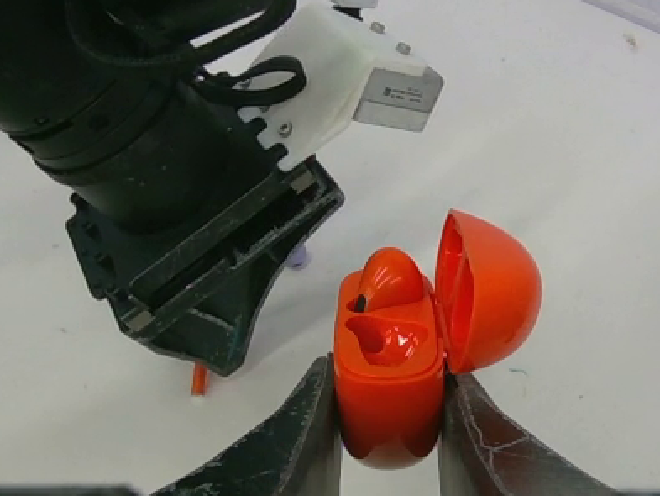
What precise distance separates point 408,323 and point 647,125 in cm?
43.8

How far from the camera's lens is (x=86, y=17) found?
18.9cm

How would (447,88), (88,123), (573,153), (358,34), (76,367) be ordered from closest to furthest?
(88,123), (358,34), (76,367), (573,153), (447,88)

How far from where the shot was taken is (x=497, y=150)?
0.47 metres

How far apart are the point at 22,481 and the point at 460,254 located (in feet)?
0.86

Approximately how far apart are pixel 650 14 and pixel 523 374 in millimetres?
427

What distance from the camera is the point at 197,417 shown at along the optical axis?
1.063 ft

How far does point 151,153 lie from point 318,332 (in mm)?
161

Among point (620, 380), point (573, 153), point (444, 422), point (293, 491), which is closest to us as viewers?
point (293, 491)

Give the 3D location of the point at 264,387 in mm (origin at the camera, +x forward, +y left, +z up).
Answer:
(334, 33, -71)

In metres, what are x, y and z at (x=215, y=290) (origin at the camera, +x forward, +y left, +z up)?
(0.265, 0.045, -0.017)

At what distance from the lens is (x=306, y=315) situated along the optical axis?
366 millimetres

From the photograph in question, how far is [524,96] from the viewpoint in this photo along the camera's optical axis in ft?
1.69

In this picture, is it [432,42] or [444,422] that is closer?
[444,422]

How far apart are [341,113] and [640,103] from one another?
36.2 cm

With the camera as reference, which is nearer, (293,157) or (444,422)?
(444,422)

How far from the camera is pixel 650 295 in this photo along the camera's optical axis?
365mm

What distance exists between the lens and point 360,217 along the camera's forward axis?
0.42 metres

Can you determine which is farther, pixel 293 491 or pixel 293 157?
pixel 293 157

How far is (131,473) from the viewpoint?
305 millimetres

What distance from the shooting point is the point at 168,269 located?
0.809 feet

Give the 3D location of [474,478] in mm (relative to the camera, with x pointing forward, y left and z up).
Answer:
(80, -18, -29)

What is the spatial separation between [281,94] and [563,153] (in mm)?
282
